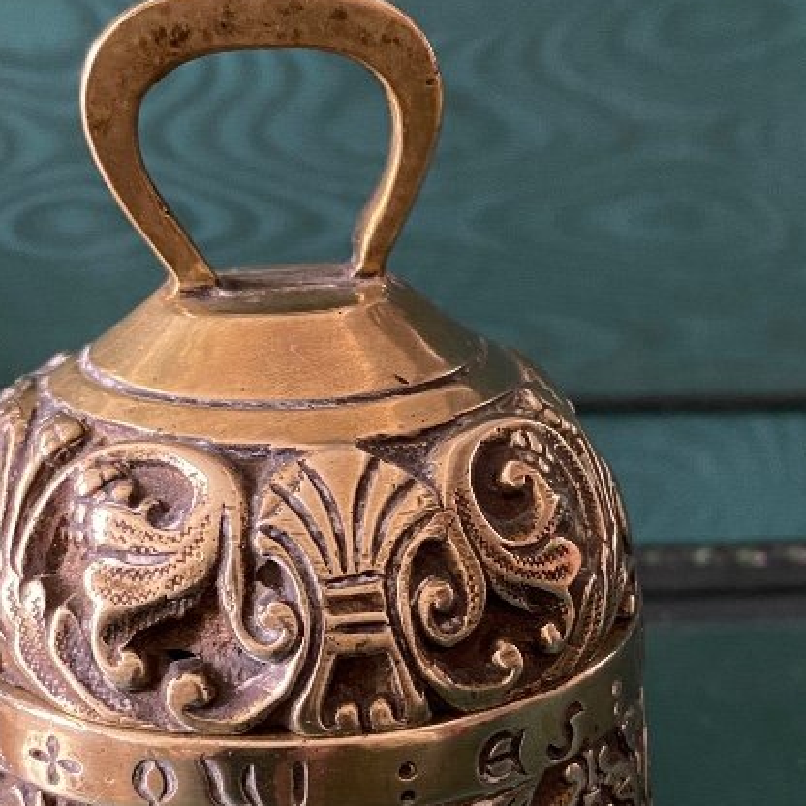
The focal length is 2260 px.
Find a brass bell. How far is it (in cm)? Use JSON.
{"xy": [291, 775], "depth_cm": 18.6}
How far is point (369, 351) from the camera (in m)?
0.194
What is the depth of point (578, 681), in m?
0.196
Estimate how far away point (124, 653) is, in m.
0.186
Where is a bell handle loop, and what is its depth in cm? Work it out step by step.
Position in the image: (260, 26)
Edge pixels: (78, 95), (436, 92)
Span in pixels = √((436 - 78)² + (95 - 92)²) = 358 px
Real span ≈ 3.0 cm
Depth = focal length · real span / span in pixels = 2260 · 3.0 / 358 = 18.9 cm
